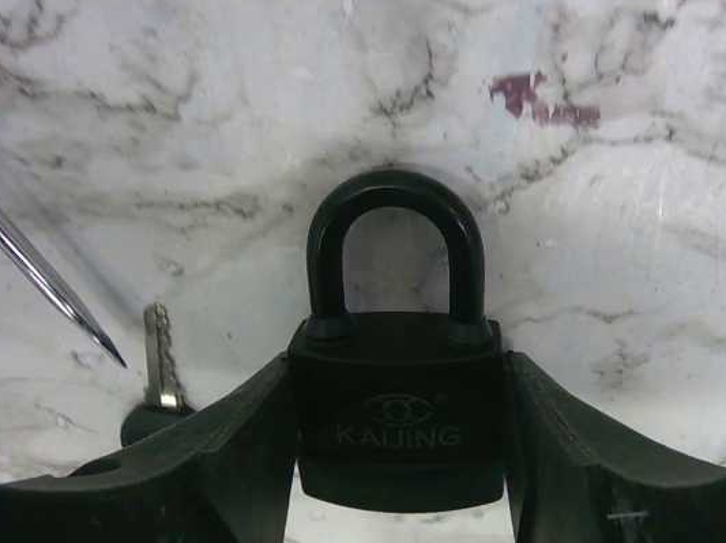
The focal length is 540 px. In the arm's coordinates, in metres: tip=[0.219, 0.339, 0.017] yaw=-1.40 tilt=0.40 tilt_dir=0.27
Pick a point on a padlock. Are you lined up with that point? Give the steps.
Padlock: at (401, 388)
Going straight down, the gripper lands at: (409, 366)
Error right in the picture ~ 0.001 m
Error up in the picture ~ 0.009 m (measured in the arm's xy plane; from this camera angle, the point appears below the landing spot)
Picture right, in the arm's axes = (cos(yaw), sin(yaw)) = (cos(-1.40), sin(-1.40)) = (0.170, -0.985)
Picture up, in the arm's axes = (-sin(yaw), cos(yaw)) = (0.985, 0.170)
Move = error right * picture right + error up * picture up = 0.001 * (0.170, -0.985) + 0.009 * (0.985, 0.170) = (0.009, 0.001) m
Target = tip + move = (0.219, 0.339) + (0.009, 0.001) = (0.228, 0.340) m
Length of the move = sqrt(0.009**2 + 0.001**2) = 0.009 m
Lined up (within 0.02 m)? 0.009 < 0.02, so yes
